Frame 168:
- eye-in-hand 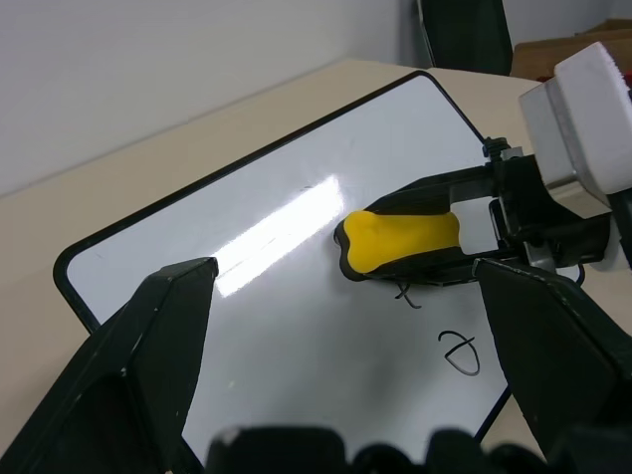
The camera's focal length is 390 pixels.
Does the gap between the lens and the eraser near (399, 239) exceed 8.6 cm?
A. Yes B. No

A

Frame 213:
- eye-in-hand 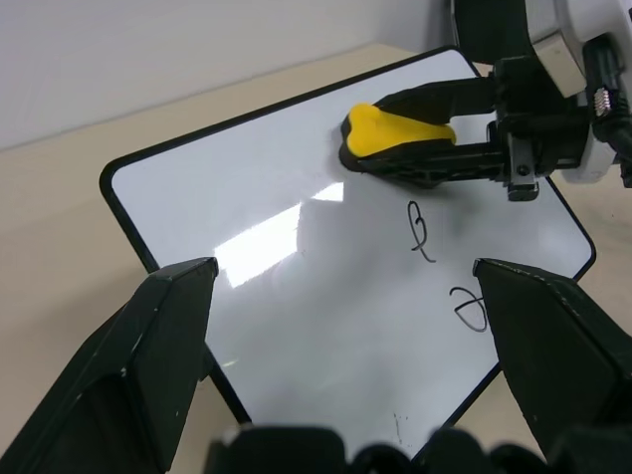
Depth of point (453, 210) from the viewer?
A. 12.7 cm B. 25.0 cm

B

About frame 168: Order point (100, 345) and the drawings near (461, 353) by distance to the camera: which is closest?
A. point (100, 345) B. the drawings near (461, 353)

A

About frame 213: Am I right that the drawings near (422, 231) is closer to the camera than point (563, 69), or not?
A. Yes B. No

B

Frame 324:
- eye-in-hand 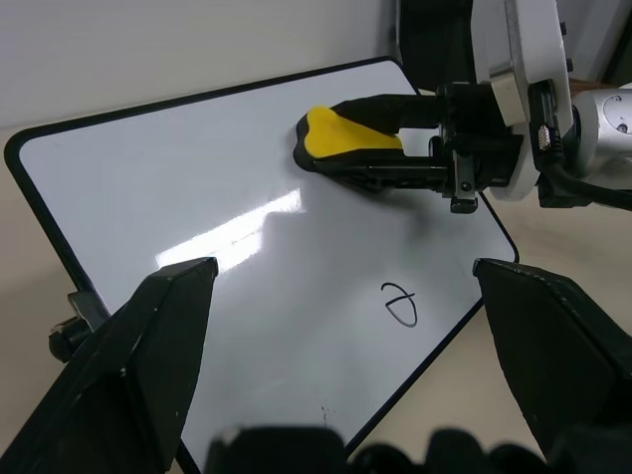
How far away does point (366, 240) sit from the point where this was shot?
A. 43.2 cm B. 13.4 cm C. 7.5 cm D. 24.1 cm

D

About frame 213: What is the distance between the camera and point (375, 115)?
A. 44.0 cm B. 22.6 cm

B

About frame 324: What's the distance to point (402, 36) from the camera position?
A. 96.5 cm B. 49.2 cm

A

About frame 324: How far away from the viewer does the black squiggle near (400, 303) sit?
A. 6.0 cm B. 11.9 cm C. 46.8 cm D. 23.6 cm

D

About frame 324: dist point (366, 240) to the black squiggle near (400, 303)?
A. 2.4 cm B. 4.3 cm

B

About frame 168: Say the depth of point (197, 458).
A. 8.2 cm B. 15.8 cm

B

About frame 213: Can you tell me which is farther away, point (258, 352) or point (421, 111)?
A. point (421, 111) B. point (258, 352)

A

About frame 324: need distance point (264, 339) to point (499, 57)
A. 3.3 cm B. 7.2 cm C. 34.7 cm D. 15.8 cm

D

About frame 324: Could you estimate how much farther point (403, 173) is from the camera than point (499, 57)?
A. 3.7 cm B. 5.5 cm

B

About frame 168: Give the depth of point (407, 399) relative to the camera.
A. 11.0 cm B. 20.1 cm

B

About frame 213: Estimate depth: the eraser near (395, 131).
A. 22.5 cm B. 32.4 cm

A

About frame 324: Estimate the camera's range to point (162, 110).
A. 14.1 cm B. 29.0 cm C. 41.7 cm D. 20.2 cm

D

